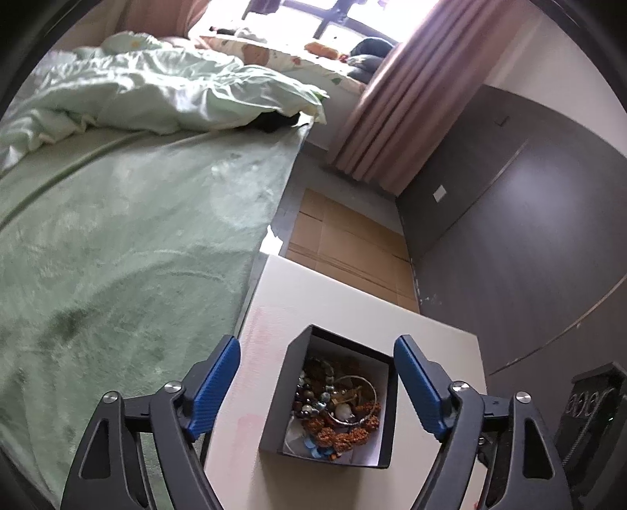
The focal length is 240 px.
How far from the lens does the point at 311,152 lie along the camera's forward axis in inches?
59.75

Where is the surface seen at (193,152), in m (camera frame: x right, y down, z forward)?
(-0.228, -0.225, 0.370)

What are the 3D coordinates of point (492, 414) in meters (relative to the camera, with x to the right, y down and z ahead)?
(0.062, 0.050, 0.057)

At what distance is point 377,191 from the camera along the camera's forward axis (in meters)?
1.656

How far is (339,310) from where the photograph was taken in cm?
30.5

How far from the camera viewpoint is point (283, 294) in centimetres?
28.2

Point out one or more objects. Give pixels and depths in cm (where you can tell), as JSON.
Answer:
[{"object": "open black box", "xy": [281, 400]}, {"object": "pale tabletop", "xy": [352, 306], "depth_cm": 32.0}]

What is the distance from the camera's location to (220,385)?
8.6cm

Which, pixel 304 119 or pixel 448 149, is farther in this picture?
pixel 448 149

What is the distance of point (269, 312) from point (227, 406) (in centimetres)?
11.3

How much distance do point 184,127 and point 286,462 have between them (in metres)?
0.587

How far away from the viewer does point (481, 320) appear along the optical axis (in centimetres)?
72.3

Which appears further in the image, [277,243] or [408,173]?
[408,173]

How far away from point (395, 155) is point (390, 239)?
58.0 cm

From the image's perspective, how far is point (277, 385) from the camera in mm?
210

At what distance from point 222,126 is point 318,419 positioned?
562 millimetres

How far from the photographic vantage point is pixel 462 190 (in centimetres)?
102.3

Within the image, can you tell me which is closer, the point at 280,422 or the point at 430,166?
the point at 280,422
